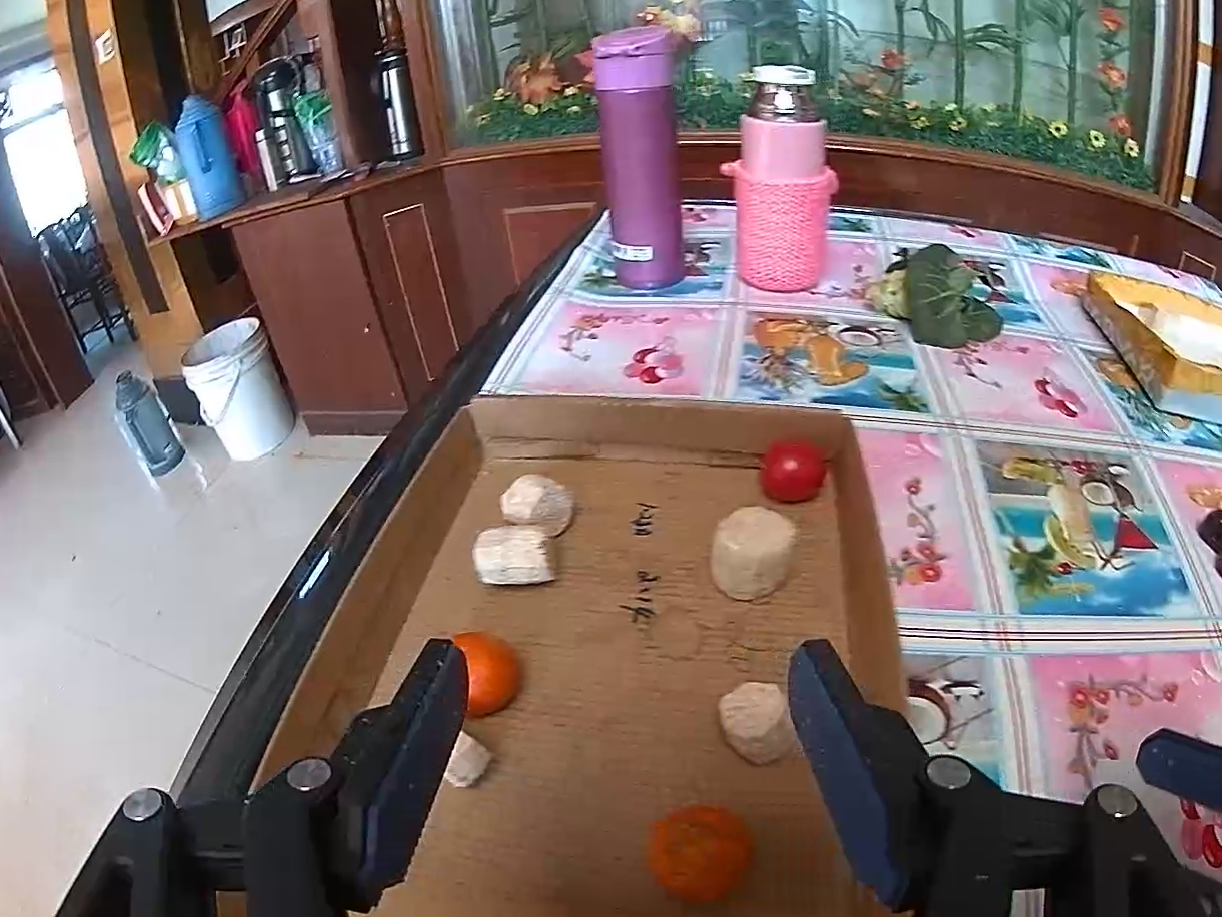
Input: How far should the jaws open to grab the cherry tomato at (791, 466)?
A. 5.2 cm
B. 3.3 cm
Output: B
